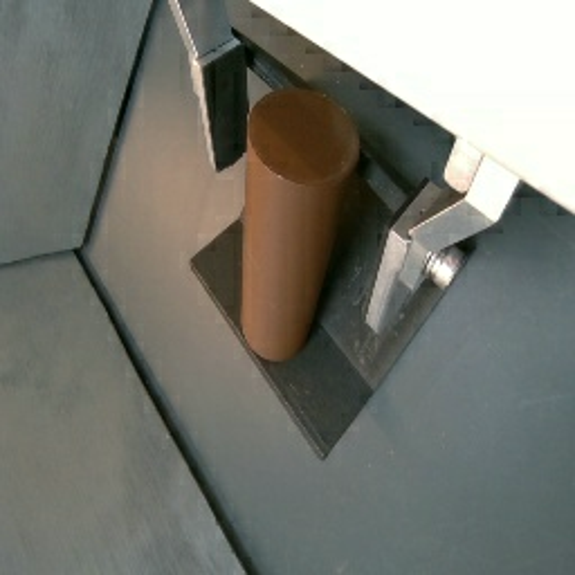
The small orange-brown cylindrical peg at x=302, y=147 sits 11.9 centimetres from the camera.
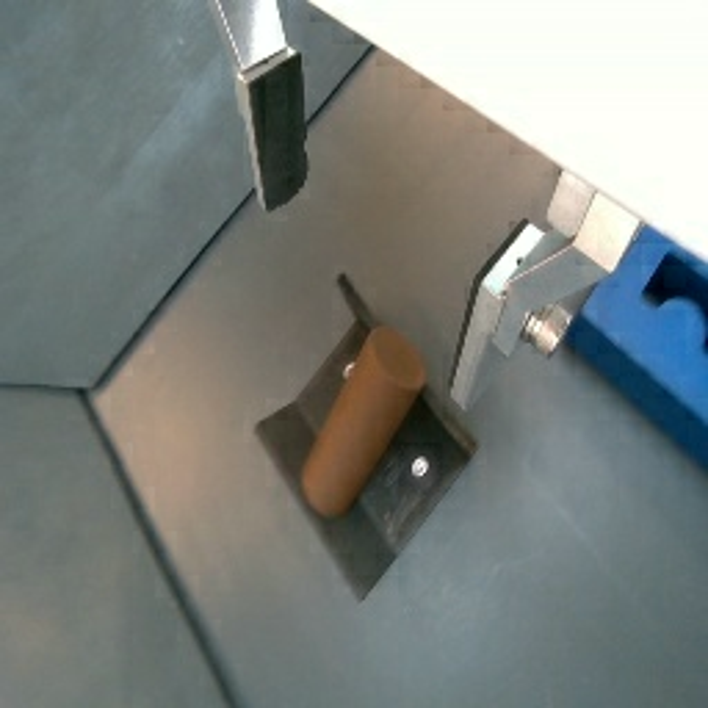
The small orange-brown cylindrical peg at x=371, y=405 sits 25.5 centimetres from the camera.
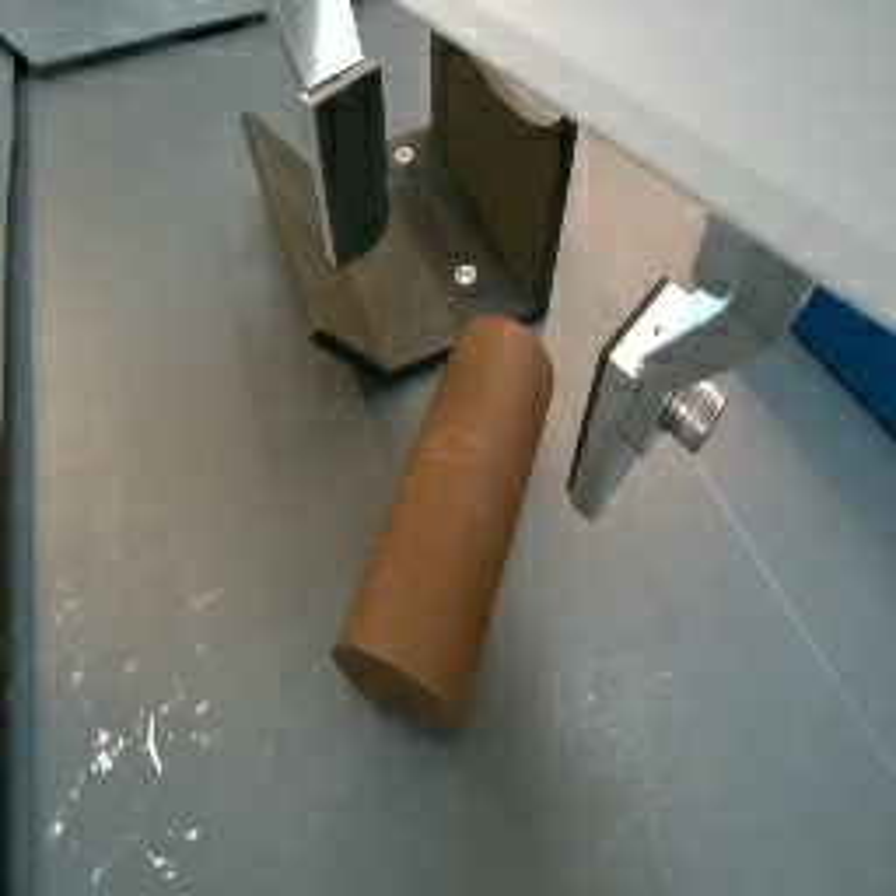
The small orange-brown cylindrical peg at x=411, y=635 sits 14.5 centimetres from the camera.
